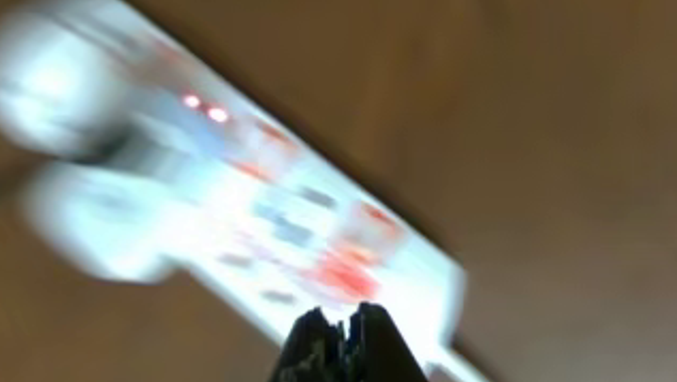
camera to pixel (571, 274) distance pls
[millimetres] 285
does the camera sit more than 200 mm from pixel (355, 148)
Yes or no? yes
Depth reading at pixel (370, 161), in millimetres? 289
What's the camera's distance to pixel (532, 118), in millimetres? 285
